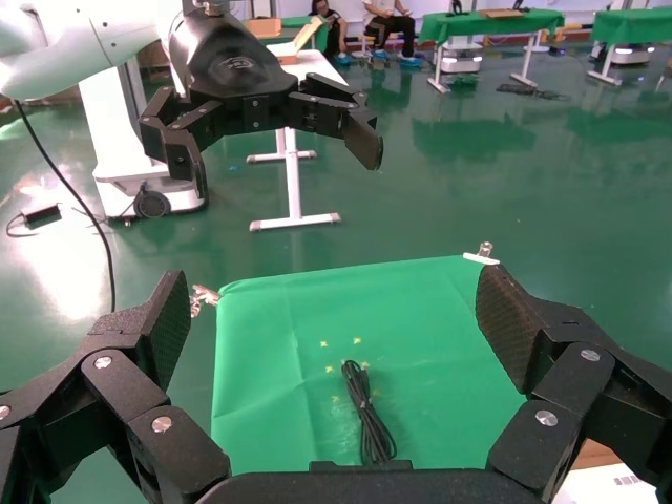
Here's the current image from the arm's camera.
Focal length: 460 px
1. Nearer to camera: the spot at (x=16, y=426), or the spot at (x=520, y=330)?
the spot at (x=16, y=426)
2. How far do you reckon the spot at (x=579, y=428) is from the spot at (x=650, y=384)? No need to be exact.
3 cm
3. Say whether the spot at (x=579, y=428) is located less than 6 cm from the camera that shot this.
no
